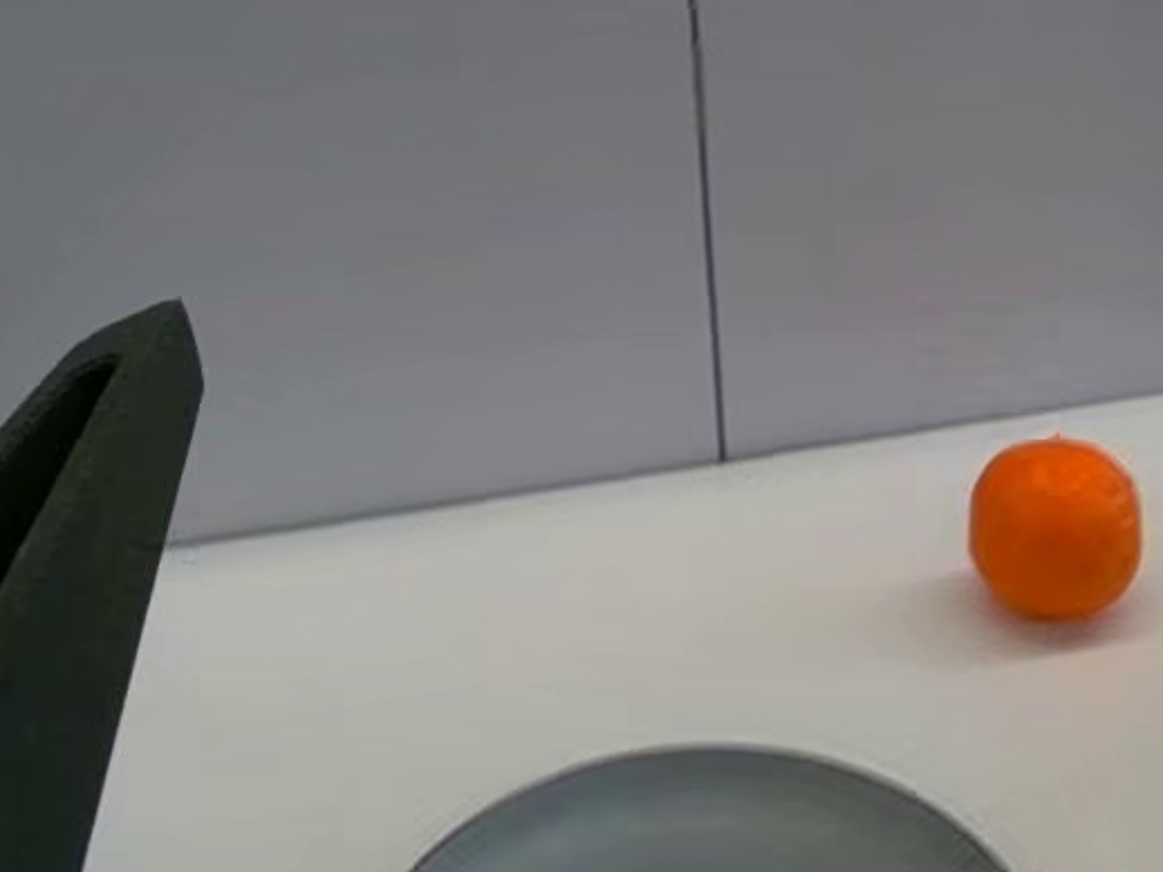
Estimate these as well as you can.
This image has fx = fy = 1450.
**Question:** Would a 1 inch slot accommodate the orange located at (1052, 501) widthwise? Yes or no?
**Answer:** no

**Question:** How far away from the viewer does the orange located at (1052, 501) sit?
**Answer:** 599 millimetres

